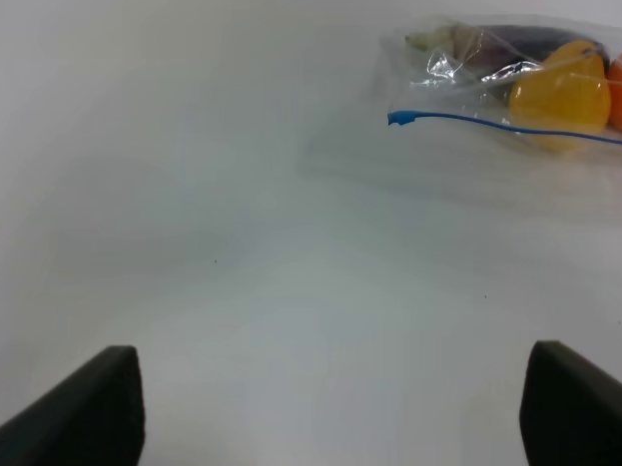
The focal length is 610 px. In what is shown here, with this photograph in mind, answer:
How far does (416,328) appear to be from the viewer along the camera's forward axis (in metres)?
0.35

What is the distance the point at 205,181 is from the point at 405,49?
0.22m

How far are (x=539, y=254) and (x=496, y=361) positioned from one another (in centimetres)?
8.8

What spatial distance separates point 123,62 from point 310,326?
0.905ft

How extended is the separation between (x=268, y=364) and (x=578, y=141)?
29.5cm

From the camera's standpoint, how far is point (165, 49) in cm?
50.0

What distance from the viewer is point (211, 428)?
31.2cm

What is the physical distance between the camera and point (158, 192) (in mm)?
406

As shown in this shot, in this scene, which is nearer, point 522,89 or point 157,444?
point 157,444

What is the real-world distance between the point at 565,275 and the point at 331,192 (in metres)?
0.16

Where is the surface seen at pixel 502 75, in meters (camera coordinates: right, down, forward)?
(0.151, -0.124, 0.481)

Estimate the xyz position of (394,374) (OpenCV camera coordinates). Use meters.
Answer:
(0.046, 0.078, 0.337)

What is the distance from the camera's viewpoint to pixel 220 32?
1.702ft

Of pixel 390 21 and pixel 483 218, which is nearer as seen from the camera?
pixel 483 218

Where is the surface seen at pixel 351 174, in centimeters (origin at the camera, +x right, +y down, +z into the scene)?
(2.9, -4.2, 42.8)

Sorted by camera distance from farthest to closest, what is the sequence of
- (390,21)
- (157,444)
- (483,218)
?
(390,21)
(483,218)
(157,444)

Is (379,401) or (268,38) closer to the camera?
(379,401)

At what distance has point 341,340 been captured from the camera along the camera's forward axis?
34.7 cm

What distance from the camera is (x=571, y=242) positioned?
15.85 inches

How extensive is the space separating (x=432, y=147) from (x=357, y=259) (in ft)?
0.40

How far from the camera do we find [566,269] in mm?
389

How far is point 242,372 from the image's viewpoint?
33.1 centimetres

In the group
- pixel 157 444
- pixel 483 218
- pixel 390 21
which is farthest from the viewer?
pixel 390 21
